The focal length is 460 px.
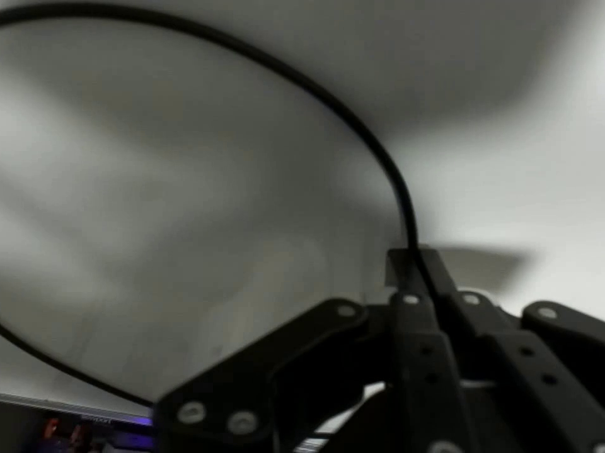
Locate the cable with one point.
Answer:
(334, 103)

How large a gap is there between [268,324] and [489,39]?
0.163m

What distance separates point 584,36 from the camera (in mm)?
112

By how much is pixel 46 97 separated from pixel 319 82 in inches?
3.36

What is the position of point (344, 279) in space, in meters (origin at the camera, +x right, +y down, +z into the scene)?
(0.018, 0.022, 0.196)

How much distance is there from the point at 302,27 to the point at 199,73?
0.034 metres

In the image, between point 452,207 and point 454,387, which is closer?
point 454,387

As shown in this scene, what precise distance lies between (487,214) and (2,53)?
0.159 metres

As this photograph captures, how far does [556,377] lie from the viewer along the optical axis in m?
0.086

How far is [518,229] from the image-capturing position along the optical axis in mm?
163

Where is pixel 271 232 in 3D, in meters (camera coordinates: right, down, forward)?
(-0.012, 0.002, 0.181)

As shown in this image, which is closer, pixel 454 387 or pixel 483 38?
pixel 454 387

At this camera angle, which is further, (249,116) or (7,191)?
(7,191)

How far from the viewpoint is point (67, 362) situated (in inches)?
11.27

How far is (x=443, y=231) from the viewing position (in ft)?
0.553

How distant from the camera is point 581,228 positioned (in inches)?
6.26

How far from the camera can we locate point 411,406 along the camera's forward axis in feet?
0.253

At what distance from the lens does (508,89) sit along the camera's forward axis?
4.93 inches
